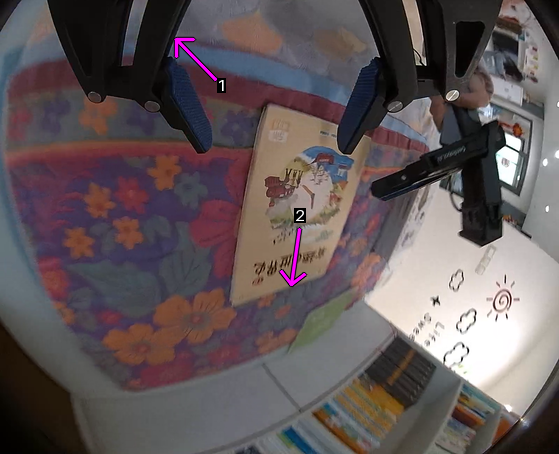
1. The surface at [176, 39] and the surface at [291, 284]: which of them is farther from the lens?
the surface at [291, 284]
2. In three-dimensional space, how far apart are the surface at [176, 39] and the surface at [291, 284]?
12.5 inches
